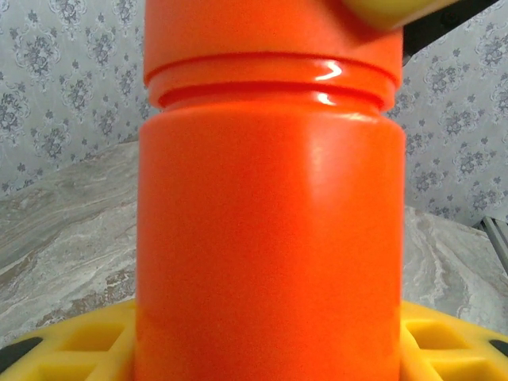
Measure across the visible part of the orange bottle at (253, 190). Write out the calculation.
Physical size ≈ 5.0 cm
Edges: (139, 188), (403, 193)
Size in the image = √((403 - 139)² + (193 - 188)²) = 264 px
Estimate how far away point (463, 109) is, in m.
0.57
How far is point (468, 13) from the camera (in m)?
0.11
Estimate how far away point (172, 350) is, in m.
0.05
